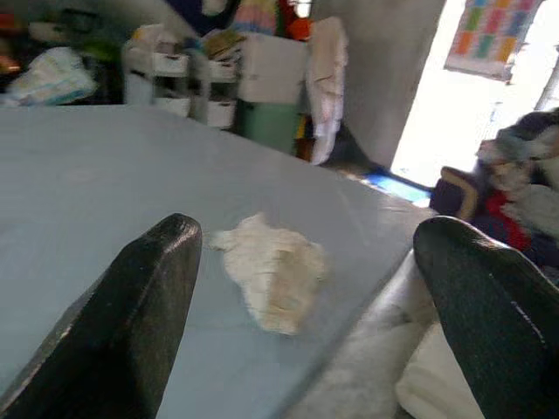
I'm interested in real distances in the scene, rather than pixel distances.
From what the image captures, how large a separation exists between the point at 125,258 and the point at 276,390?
176 mm

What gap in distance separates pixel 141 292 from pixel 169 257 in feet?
0.043

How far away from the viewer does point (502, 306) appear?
66 mm

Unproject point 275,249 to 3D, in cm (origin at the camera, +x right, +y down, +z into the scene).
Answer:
(-0.2, 3.5, 27.6)

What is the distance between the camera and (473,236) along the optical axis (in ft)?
0.274

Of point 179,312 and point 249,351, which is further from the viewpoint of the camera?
point 249,351

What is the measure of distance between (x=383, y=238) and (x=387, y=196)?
0.602ft

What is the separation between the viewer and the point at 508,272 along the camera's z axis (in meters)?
0.069

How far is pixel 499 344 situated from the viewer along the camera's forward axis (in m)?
0.068

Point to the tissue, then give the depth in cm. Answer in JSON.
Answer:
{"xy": [271, 265], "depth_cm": 27.0}

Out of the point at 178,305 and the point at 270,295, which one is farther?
the point at 270,295

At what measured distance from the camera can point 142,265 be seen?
68 mm

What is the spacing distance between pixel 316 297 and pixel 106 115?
77.8 cm

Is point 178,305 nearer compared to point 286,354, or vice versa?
point 178,305

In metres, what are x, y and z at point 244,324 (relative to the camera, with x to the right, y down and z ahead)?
(-0.024, 0.087, 0.258)

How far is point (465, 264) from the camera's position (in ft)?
0.256

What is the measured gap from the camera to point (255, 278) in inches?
10.98

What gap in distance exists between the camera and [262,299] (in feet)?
0.854
